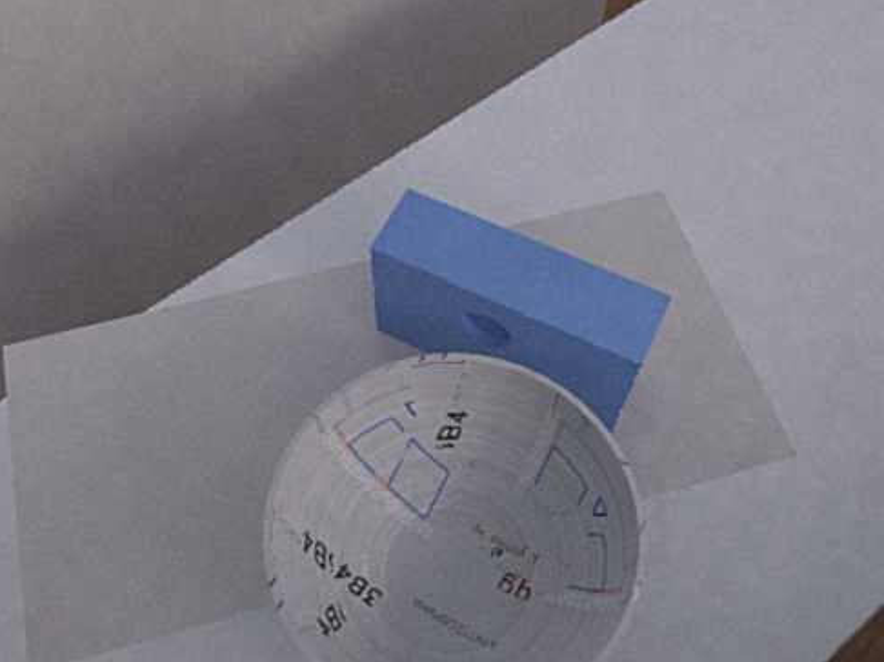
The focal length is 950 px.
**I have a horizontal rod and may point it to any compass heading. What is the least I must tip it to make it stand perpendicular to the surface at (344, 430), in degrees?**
~18 degrees

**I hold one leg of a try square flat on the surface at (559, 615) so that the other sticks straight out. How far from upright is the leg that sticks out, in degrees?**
~50 degrees

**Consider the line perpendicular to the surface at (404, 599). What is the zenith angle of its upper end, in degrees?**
~1 degree

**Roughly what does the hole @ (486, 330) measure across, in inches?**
~1.5 inches

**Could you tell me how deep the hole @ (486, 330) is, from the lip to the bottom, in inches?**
~0.3 inches

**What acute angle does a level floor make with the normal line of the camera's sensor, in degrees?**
~61 degrees

